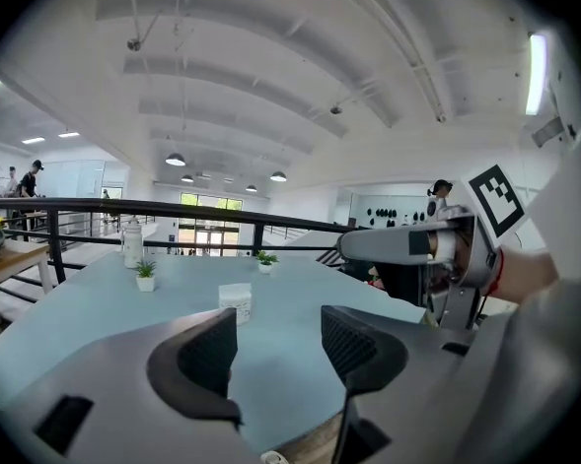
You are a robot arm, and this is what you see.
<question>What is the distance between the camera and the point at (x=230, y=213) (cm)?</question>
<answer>85 cm</answer>
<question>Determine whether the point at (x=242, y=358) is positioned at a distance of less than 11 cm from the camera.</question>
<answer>no</answer>
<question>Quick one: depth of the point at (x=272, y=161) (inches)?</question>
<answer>222 in</answer>
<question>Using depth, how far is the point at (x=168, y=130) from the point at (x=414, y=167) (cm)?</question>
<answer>674 cm</answer>
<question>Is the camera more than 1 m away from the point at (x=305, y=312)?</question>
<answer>no</answer>
